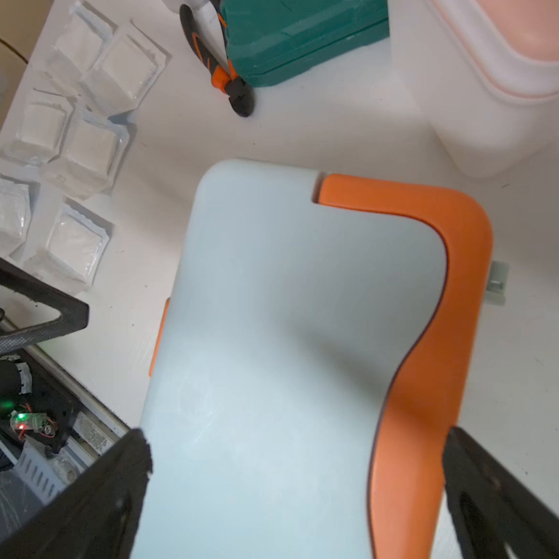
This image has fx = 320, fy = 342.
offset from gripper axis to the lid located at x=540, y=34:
10.8 centimeters right; 10.9 centimeters up
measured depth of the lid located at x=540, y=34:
14.1 centimeters
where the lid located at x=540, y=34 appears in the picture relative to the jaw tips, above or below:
above
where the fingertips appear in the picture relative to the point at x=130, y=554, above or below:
above
